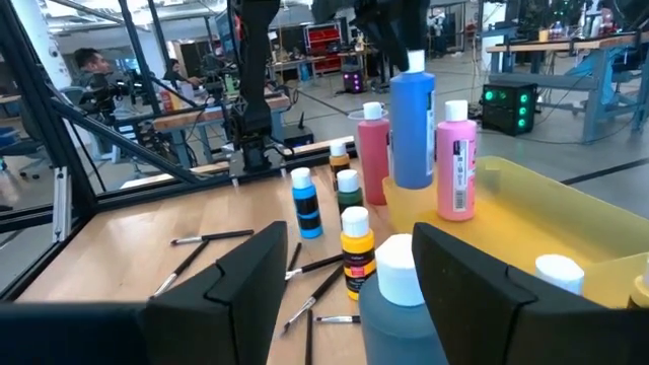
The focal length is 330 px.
**Question:** Does the yellow tray at (537, 219) need moving right or left to be centred horizontally in the frame?
**Answer:** Left

**Question:** Left or right: which way does the yellow tray at (537, 219) travel to reach the blue bottle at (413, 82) in this shot?
**Answer:** Left

**Question:** relative to the yellow tray at (537, 219), is the blue bottle down or up in the photo
**Answer:** Up

**Question:** Is the 2cm finger gap too small to fit the blue bottle? True or false?
**Answer:** True

